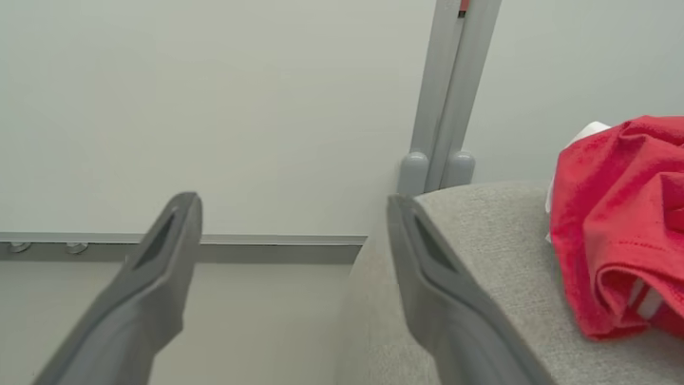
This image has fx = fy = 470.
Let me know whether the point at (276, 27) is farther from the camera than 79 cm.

no

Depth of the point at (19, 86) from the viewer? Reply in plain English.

The estimated depth of the point at (19, 86) from the camera is 59.3 cm.

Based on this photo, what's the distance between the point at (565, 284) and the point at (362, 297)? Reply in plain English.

The direct distance between the point at (565, 284) and the point at (362, 297) works out to 16.6 cm.

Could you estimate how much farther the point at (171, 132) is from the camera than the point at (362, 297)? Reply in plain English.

Behind the point at (362, 297), at a greater camera distance, sits the point at (171, 132), by 24.6 cm.

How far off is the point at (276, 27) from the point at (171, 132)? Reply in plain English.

The straight-line distance between the point at (171, 132) and the point at (276, 27) is 21.5 cm.

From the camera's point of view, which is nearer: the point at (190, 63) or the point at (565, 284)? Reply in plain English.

Out of the point at (190, 63) and the point at (565, 284), closest to the camera is the point at (565, 284).

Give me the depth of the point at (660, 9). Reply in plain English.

The point at (660, 9) lies at roughly 65.3 cm from the camera.

